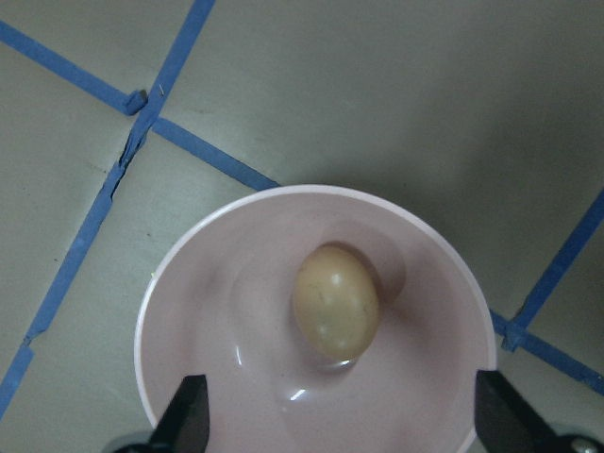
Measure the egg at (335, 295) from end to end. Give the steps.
Real size ≈ 5.6 cm
Edge pixels: (335, 246), (335, 360)
Size in pixels = 360 − 246 = 114 px
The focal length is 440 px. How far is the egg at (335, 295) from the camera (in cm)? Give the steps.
Distance from the camera = focal length × real size / size in pixels = 440 × 5.6 / 114 = 21.6 cm
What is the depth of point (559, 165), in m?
0.231
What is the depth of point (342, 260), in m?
0.214
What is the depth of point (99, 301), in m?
0.256
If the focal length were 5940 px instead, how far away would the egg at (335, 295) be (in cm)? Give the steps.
Distance from the camera = focal length × real size / size in pixels = 5940 × 5.6 / 114 = 291.8 cm
